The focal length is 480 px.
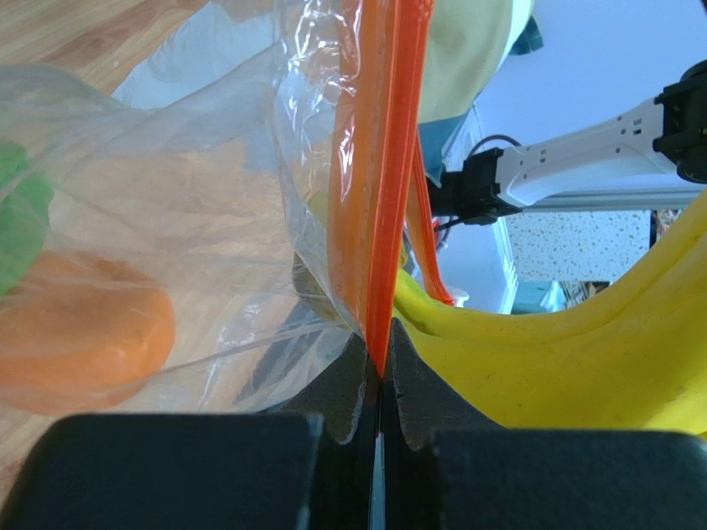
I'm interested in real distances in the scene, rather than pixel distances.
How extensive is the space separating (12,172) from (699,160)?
49.1 centimetres

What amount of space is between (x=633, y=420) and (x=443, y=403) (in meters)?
0.073

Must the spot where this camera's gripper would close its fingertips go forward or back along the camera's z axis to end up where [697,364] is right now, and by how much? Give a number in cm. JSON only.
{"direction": "back", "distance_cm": 3.2}

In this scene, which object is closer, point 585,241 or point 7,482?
point 7,482

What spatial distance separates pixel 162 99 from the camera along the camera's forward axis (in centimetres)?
33.8

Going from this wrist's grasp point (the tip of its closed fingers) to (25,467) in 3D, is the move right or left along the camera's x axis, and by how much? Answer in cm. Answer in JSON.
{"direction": "left", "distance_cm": 3.1}

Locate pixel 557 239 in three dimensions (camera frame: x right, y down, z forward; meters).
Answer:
(1.230, -0.154, 2.799)

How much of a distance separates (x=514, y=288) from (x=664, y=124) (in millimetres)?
795

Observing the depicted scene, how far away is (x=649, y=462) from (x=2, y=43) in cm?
33.9

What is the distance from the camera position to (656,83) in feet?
2.442

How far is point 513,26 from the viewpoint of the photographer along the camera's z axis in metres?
0.568

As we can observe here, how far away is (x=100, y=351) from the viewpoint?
0.997 feet

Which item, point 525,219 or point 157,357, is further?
point 525,219

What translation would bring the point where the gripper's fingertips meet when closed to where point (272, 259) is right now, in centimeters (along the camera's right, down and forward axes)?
(-6.9, -2.5, 21.4)

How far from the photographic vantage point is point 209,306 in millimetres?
356

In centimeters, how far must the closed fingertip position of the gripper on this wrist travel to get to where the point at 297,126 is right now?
20.4

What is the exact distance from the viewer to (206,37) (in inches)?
14.26

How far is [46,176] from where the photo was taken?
281mm

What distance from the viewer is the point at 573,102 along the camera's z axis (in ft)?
2.694

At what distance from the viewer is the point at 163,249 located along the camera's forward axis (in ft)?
1.076

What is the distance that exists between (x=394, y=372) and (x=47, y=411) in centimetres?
28.1

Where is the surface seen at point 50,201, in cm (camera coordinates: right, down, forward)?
(-17.4, -3.7, 28.5)

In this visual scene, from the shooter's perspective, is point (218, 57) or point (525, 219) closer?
point (218, 57)

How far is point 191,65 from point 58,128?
108 mm

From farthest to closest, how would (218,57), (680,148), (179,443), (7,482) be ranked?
(680,148)
(218,57)
(7,482)
(179,443)

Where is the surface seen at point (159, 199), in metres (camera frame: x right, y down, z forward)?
(-0.127, -0.043, 0.322)

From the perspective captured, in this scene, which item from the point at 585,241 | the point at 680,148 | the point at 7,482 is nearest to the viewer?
the point at 7,482
